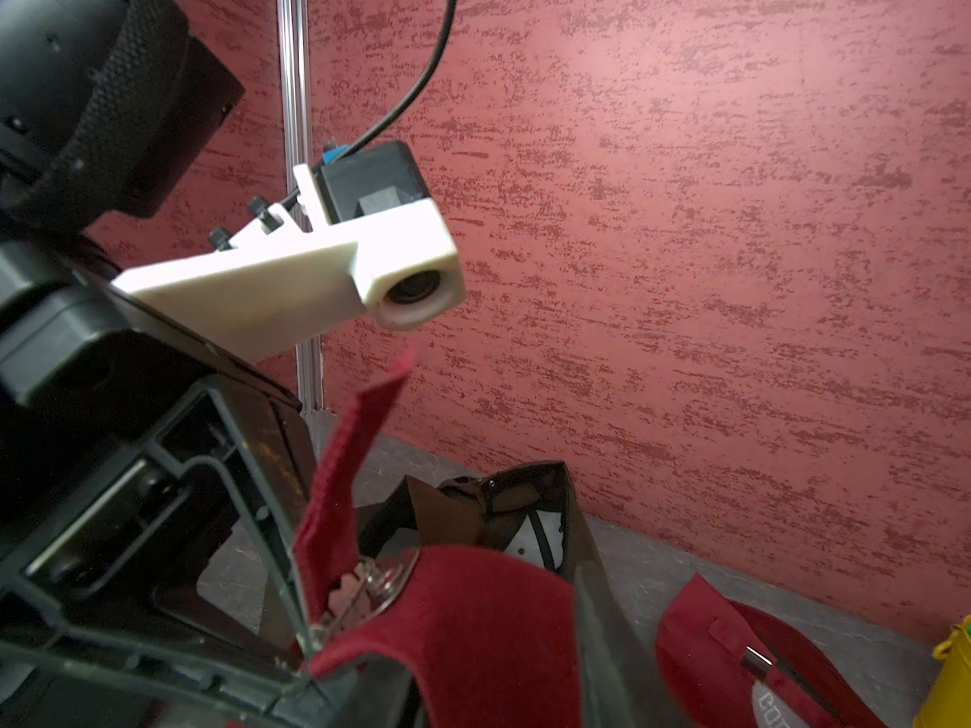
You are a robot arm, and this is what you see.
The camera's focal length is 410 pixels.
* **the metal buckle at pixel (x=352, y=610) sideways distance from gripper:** 3.5 cm left
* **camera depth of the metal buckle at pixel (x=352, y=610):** 8.9 cm
